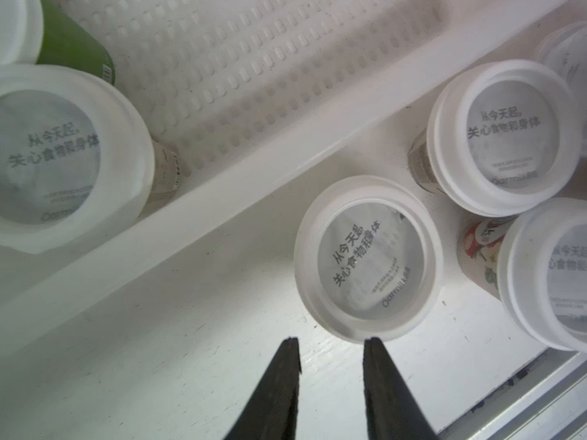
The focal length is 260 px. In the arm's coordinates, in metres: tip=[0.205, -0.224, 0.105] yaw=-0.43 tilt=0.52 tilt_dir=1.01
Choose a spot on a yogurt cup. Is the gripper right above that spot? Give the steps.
Yogurt cup: pixel (493, 155)
Where the gripper would land: (330, 326)
Gap right in the picture ≈ 0.082 m
Gap up in the picture ≈ 0.073 m
Picture right, in the arm's axes = (cos(yaw), sin(yaw)) = (cos(-0.43), sin(-0.43)) = (0.909, -0.417)
Picture up, in the arm's axes = (-sin(yaw), cos(yaw)) = (0.417, 0.909)
Move = gap right * picture right + gap up * picture up = 0.082 * (0.909, -0.417) + 0.073 * (0.417, 0.909) = (0.105, 0.032) m
New position = tip + move = (0.205, -0.224) + (0.105, 0.032) = (0.310, -0.192) m
Length of the move = sqrt(0.105^2 + 0.032^2) = 0.110 m
Lined up (within 0.02 m)? 0.110 >= 0.02, so no
